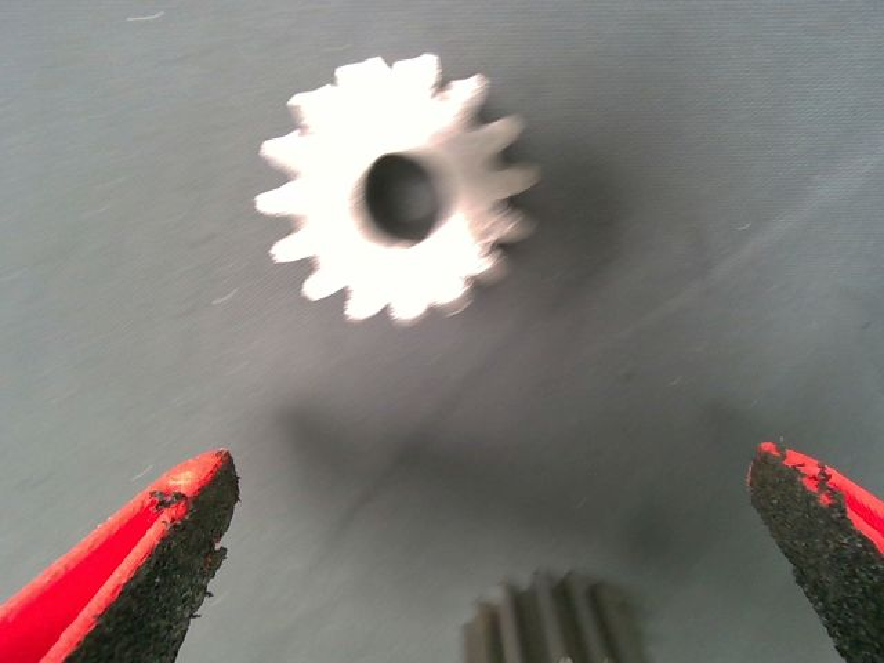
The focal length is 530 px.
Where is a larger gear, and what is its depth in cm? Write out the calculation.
Position in the image: (381, 111)
Edges: (357, 64), (433, 306)
Apparent span = √((433 - 357)² + (306 - 64)²) = 254 px
Real span ≈ 4.1 cm
Distance = focal length · real span / apparent span = 530 · 4.1 / 254 = 8.6 cm
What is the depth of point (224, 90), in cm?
10.3
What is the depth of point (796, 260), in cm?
12.0
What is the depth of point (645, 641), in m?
0.162
